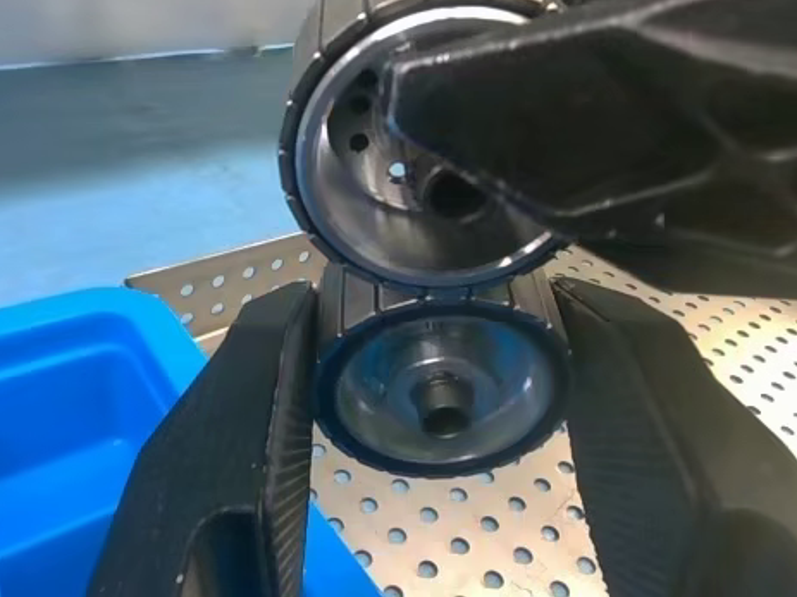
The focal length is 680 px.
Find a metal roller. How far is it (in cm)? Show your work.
Position in the image: (443, 384)
Endpoints: (318, 368), (567, 379)
Size in the image = √((567 - 318)² + (379 - 368)²) = 249 px
True size ≈ 3.1 cm
Depth = focal length · true size / size in the image = 680 · 3.1 / 249 = 8.5 cm
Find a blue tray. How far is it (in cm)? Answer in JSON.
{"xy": [7, 420], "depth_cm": 21.6}
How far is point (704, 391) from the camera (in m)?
0.07
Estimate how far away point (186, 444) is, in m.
0.06
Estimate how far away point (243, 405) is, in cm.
6.7
